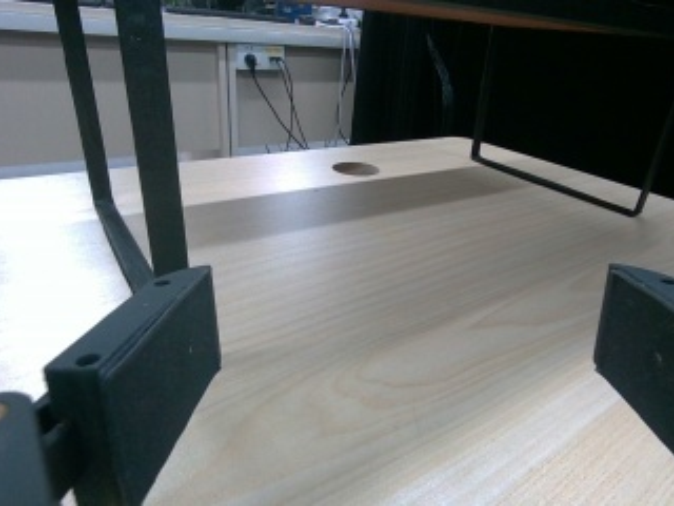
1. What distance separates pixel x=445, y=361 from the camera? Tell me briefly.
I'd say 23.6cm.
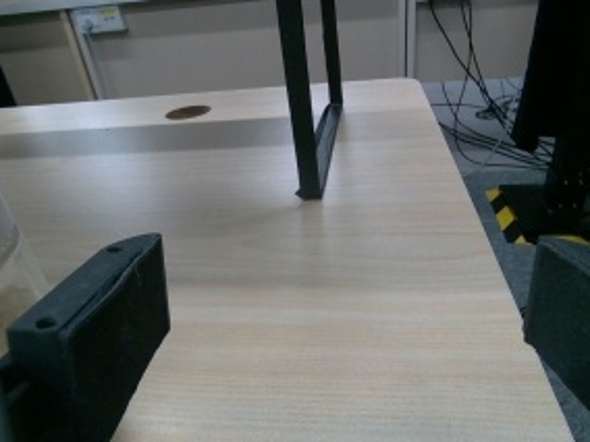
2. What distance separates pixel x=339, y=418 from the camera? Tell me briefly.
I'd say 19.0cm.
